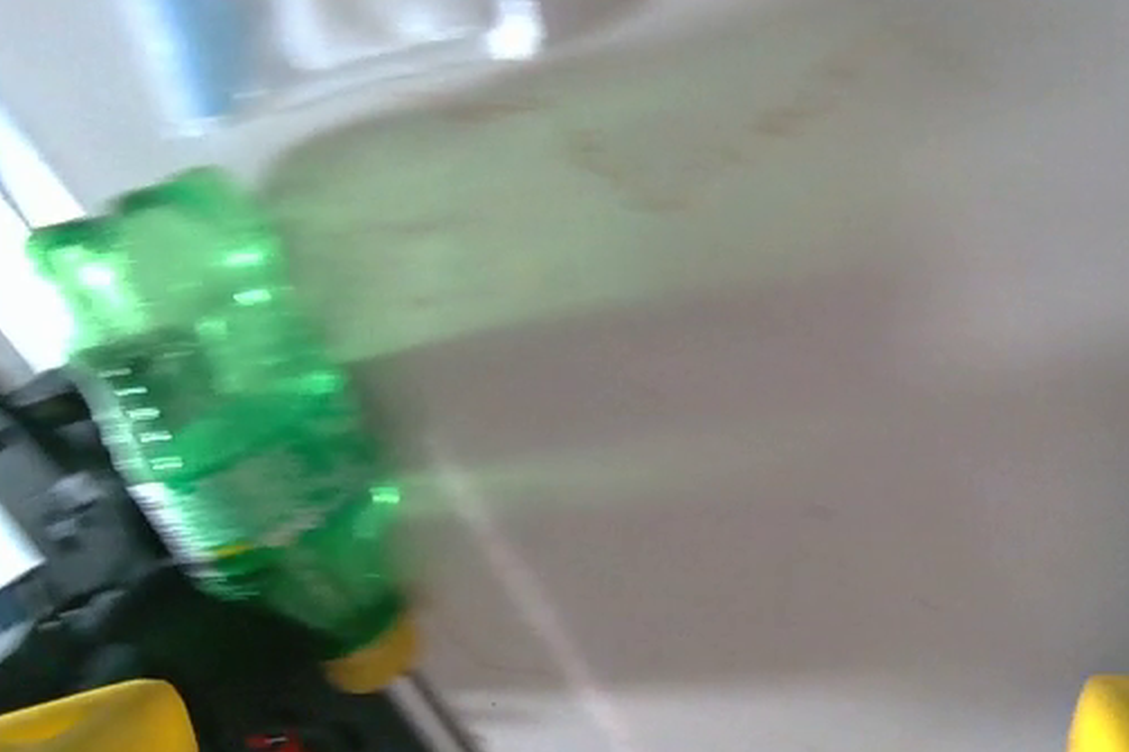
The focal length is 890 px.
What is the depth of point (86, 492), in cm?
28.6
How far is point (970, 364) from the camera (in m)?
0.273
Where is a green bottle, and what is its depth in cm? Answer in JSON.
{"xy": [225, 414], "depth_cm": 22.5}
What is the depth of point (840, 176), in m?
0.259
